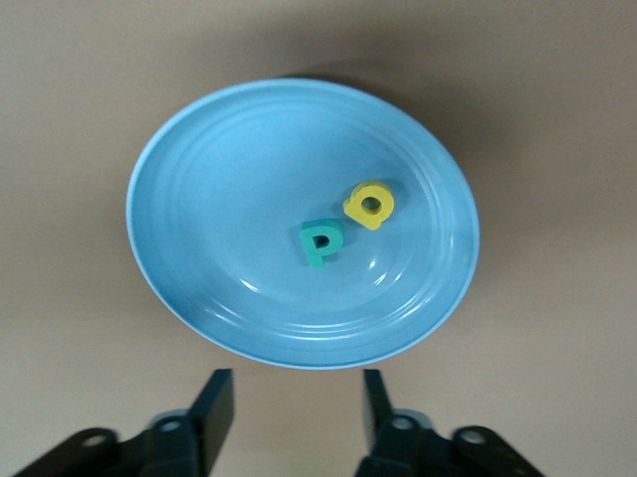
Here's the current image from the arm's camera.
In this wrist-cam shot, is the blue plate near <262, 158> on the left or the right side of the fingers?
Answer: left
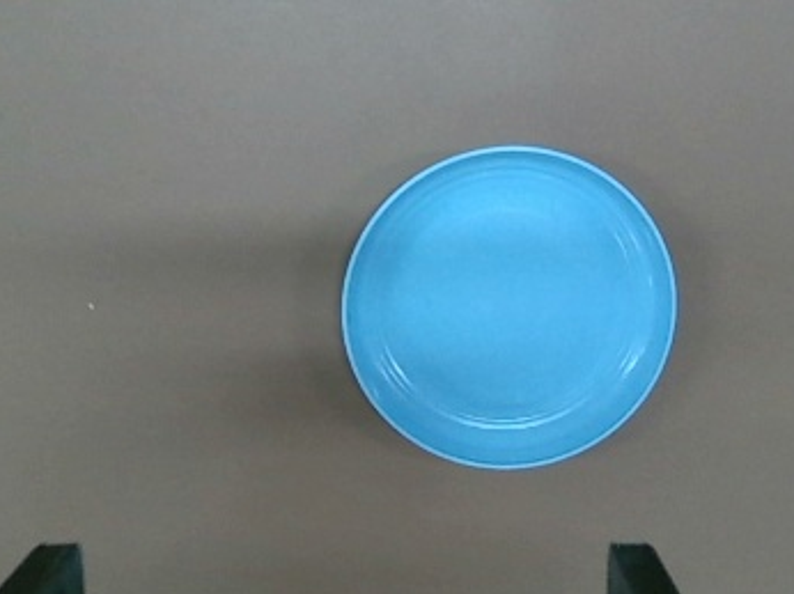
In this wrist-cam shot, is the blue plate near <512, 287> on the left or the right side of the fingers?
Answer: right
